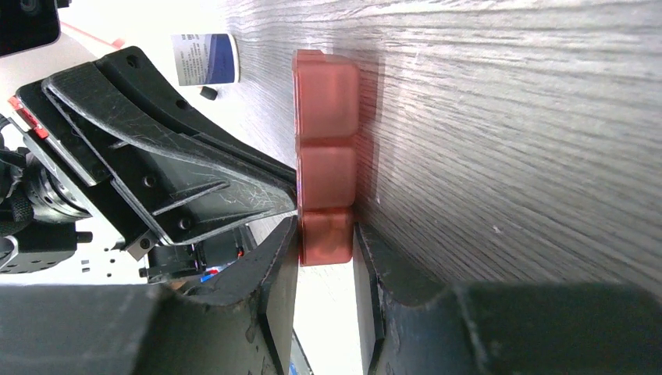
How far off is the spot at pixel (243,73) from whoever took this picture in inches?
approximately 13.0 in

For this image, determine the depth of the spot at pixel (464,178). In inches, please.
approximately 3.5 in

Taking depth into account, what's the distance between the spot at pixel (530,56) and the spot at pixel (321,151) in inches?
approximately 2.9 in

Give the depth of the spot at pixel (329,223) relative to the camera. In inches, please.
approximately 5.3 in

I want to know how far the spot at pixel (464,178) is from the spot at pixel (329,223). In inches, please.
approximately 2.4 in

